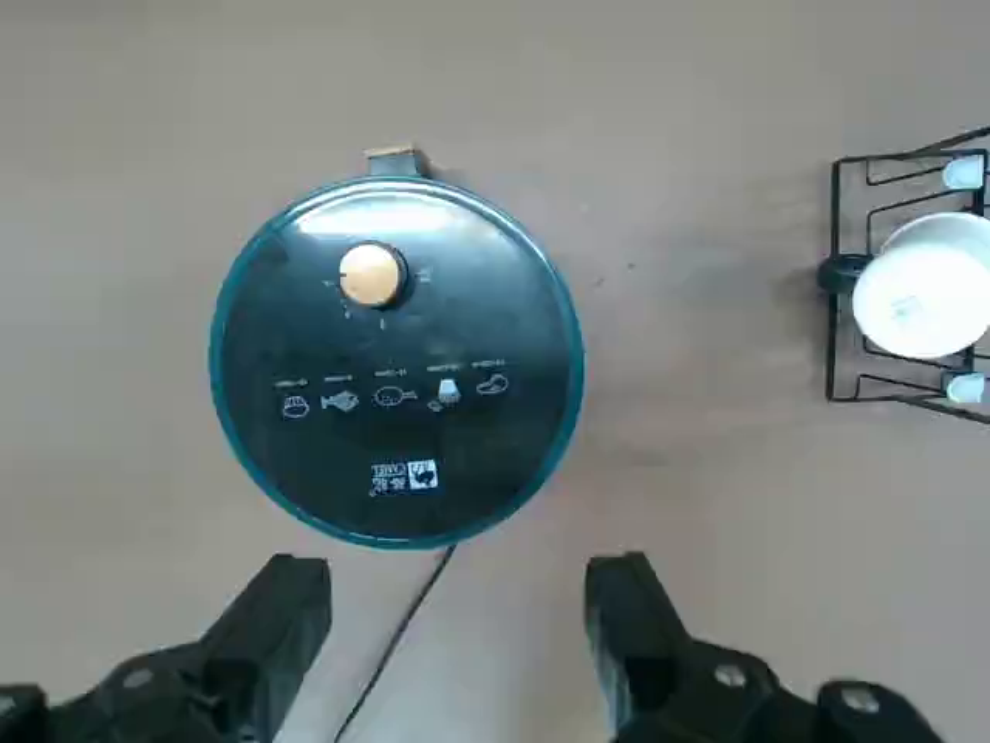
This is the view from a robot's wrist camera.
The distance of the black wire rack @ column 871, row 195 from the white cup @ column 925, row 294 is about 16.9cm.
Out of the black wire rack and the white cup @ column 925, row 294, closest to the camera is the white cup.
